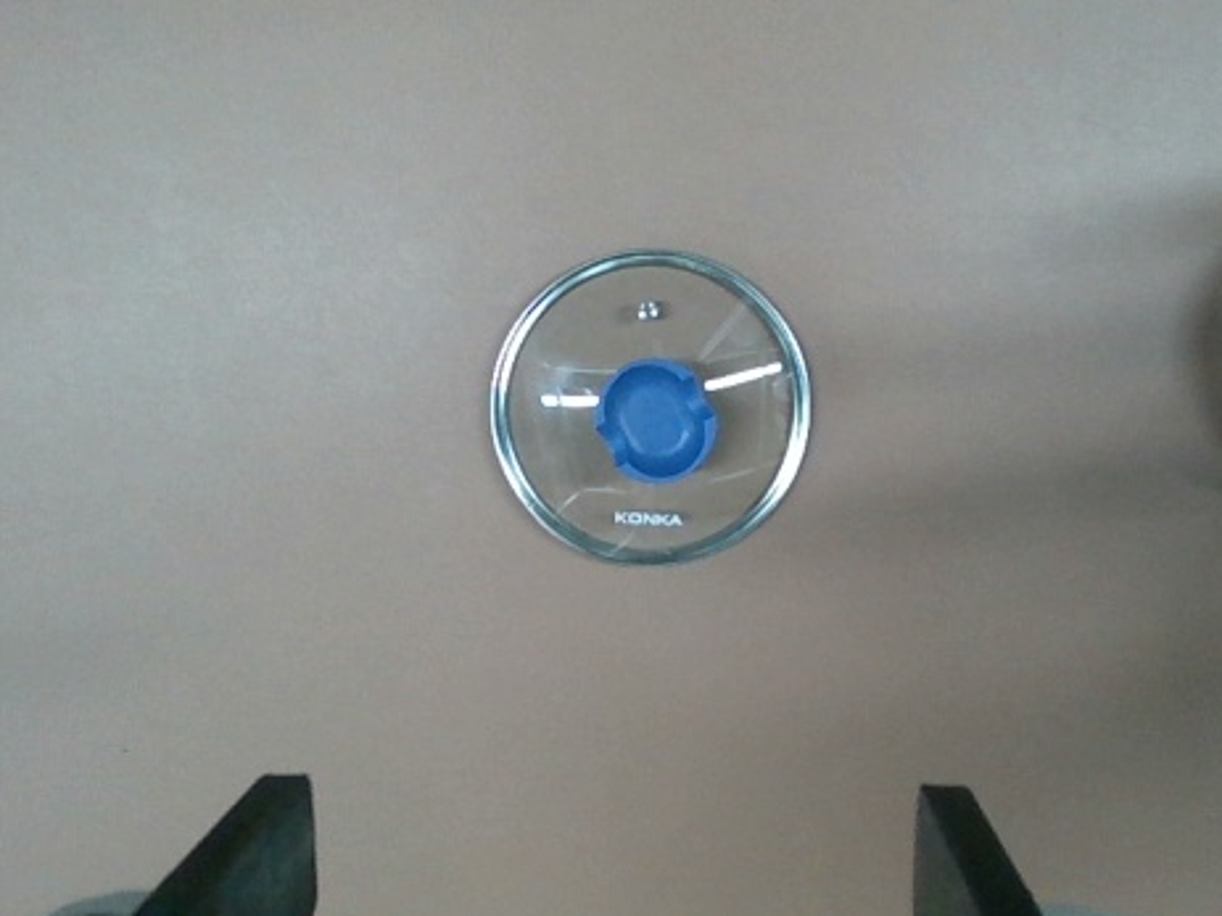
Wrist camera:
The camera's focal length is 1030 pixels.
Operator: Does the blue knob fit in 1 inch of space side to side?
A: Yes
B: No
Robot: B: No
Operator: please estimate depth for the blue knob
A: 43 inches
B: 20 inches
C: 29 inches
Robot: B: 20 inches
